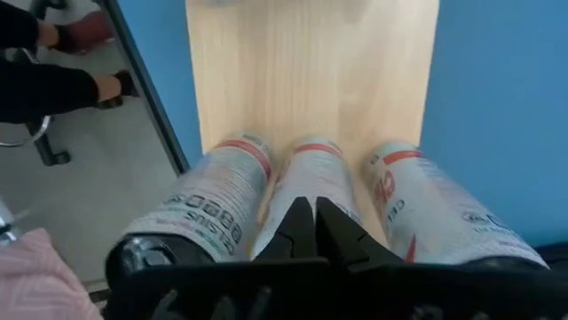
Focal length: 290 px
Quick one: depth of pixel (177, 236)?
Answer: It's about 13.3 centimeters away.
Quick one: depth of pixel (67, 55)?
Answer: It's about 100.5 centimeters away.
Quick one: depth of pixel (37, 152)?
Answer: It's about 117.8 centimeters away.
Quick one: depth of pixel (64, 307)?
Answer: It's about 124.2 centimeters away.
